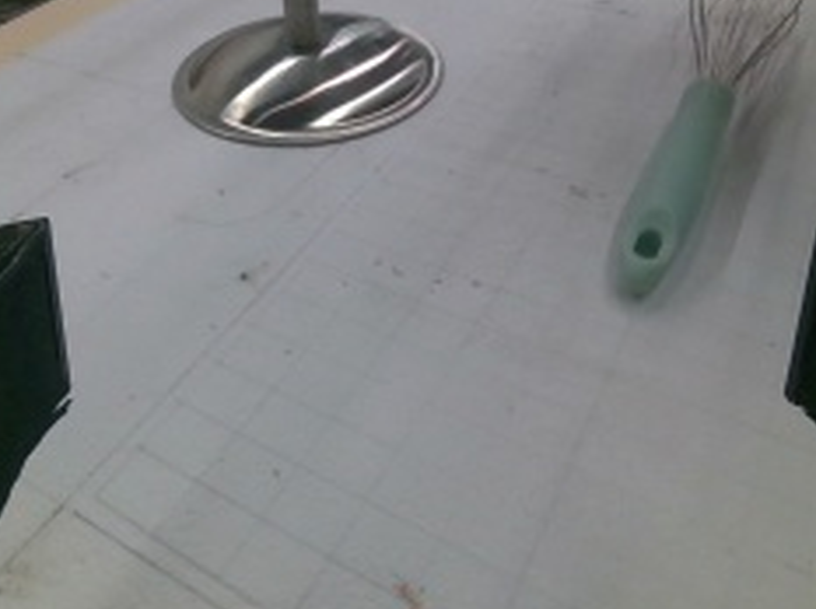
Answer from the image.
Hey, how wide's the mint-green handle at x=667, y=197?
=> 2.5cm
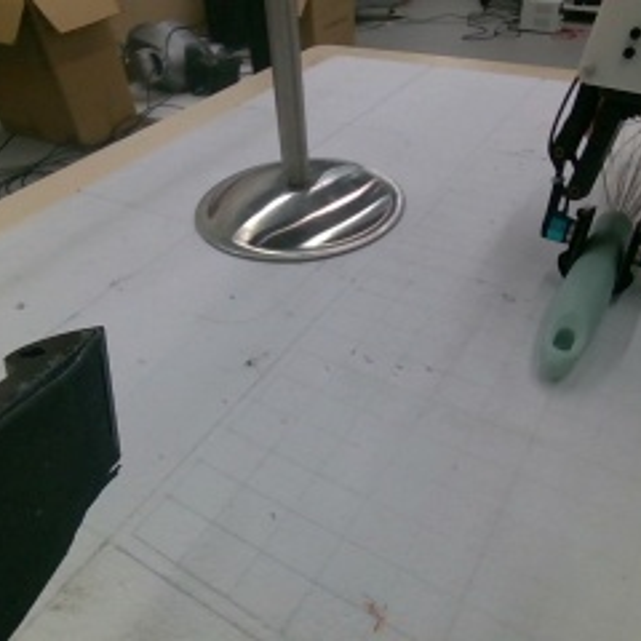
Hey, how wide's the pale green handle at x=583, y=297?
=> 2.4cm
